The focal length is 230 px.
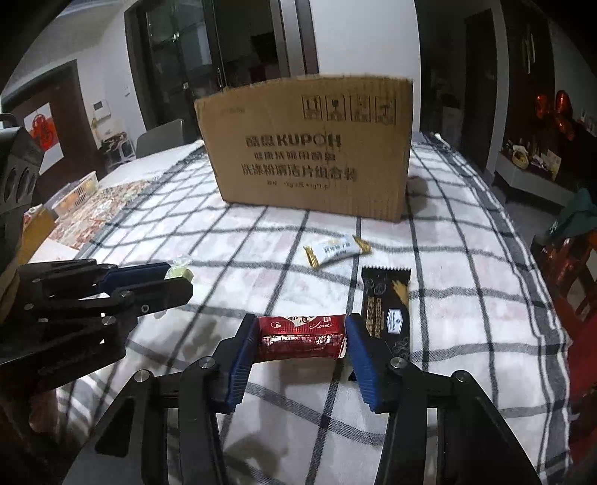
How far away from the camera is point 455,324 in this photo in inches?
5.53

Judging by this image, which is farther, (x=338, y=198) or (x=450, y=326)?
(x=338, y=198)

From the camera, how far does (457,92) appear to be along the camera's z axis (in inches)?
79.63

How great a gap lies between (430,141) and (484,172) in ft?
7.688

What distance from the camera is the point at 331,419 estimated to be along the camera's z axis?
11.0 centimetres

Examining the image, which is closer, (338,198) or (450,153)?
(338,198)

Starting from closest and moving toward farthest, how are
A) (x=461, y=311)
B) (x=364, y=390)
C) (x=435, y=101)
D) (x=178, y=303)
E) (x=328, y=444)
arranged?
1. (x=364, y=390)
2. (x=328, y=444)
3. (x=178, y=303)
4. (x=461, y=311)
5. (x=435, y=101)

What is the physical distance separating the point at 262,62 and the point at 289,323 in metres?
4.076

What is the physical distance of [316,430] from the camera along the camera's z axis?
106mm

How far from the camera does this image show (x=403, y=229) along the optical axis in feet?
0.735

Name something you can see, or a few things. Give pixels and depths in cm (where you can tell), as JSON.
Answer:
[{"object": "red snack packet", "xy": [302, 335], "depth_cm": 11.5}, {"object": "black cracker bar", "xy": [386, 305], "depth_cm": 15.3}, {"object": "small basket", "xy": [78, 192]}]

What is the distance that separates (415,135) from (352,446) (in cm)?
63.5

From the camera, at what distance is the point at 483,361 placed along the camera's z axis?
113mm

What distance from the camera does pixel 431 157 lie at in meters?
0.371

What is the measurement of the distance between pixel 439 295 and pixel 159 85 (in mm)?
2265

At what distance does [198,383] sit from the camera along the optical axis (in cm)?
6.3

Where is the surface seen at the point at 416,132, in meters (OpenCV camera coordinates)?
(0.319, -0.345, 0.513)

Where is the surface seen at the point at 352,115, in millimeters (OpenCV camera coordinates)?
(42, -120, 165)
